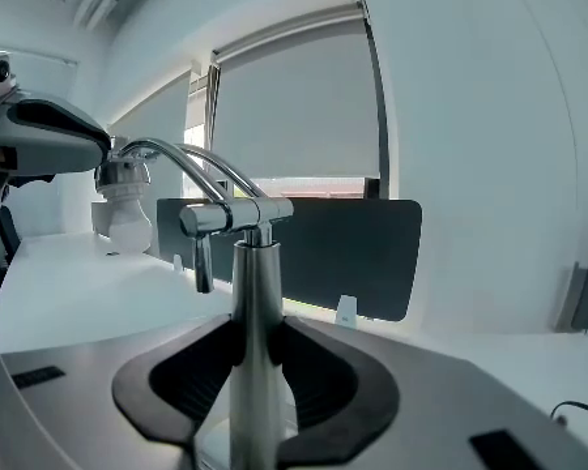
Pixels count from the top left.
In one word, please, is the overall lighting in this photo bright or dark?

Bright

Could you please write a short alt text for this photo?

A gripper's dark jaws are on either side of a metal post with curved chrome arms and a white bulb.

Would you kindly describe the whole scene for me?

A shiny metal post with curved chrome arms stands in the foreground between two dark gripper jaws, and a white bulb hangs at the left end of the arms. Behind it are a long white table, a dark divider panel and a window with its shade mostly lowered. Part of a grey and black machine is visible at the left edge.

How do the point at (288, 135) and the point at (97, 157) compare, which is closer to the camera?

the point at (97, 157)

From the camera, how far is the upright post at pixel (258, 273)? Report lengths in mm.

86 mm

